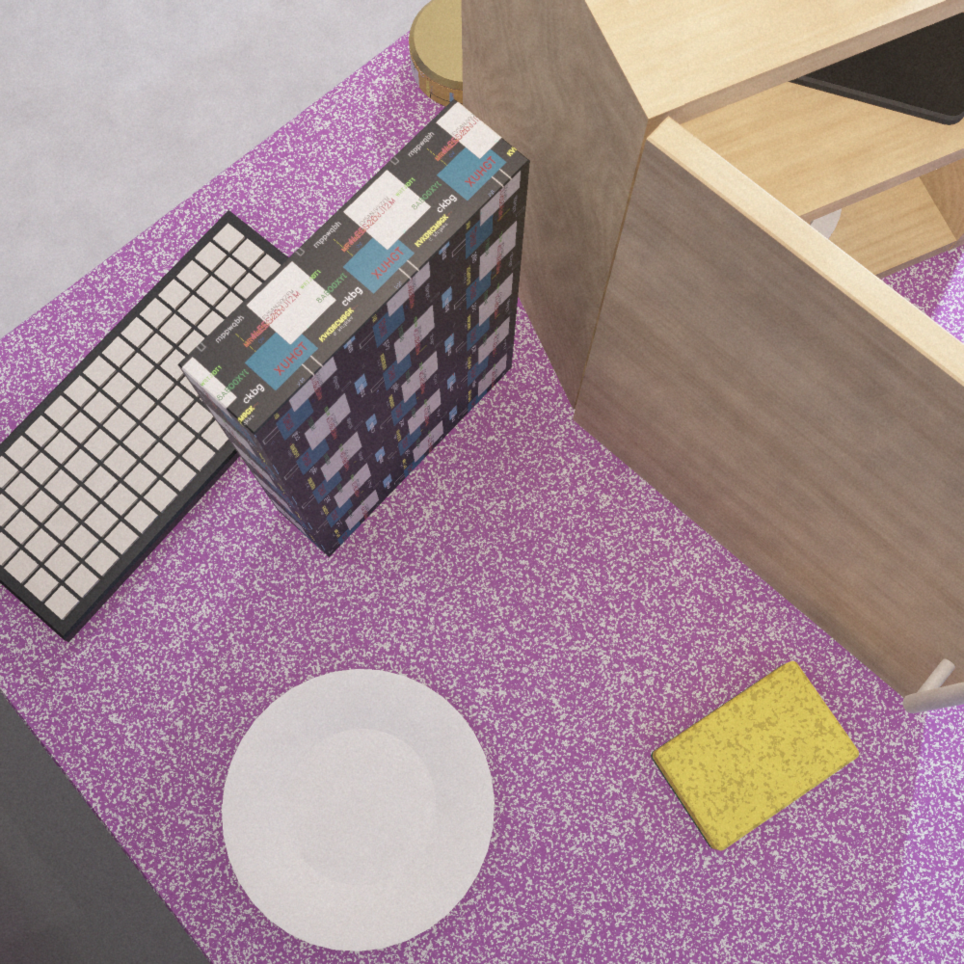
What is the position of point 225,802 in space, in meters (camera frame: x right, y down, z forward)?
(-0.163, 0.204, 0.758)

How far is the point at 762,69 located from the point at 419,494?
0.416m

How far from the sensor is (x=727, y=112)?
2.255 feet

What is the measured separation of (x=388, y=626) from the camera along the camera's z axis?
0.807 meters

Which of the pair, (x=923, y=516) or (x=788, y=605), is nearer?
(x=923, y=516)

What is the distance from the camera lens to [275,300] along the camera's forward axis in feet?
1.821

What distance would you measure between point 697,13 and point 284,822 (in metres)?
0.542

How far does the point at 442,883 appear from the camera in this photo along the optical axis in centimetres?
75.2

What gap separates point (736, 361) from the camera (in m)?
0.581

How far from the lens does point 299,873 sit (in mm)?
759

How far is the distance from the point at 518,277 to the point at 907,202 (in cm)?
34.7

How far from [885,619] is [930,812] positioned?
0.162 meters

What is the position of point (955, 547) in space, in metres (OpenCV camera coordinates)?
(0.225, 0.031, 0.567)

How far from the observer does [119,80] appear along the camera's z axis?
178.0 cm

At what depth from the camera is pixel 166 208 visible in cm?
172.7

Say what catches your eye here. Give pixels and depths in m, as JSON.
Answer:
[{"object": "plate", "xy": [358, 810], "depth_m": 0.773}, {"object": "keyboard", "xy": [122, 440], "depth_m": 0.825}]

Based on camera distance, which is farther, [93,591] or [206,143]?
[206,143]

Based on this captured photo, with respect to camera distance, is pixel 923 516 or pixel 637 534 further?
pixel 637 534
